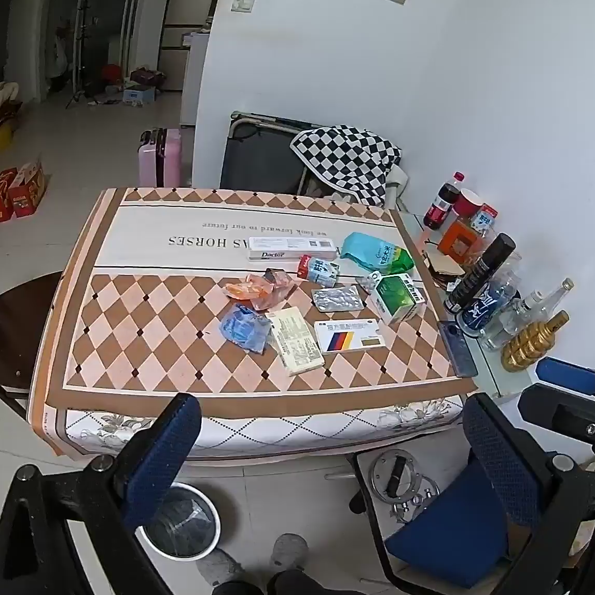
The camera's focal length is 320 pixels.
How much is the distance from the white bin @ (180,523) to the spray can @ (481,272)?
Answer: 115.6 cm
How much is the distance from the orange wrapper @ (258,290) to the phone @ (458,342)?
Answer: 49.4 cm
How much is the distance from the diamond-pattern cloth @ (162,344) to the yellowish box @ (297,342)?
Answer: 25.7 cm
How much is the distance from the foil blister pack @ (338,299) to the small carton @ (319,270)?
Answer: 7.7 cm
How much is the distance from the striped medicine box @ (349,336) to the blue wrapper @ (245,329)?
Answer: 21.6 cm
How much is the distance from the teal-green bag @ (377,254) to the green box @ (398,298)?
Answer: 16.3 cm
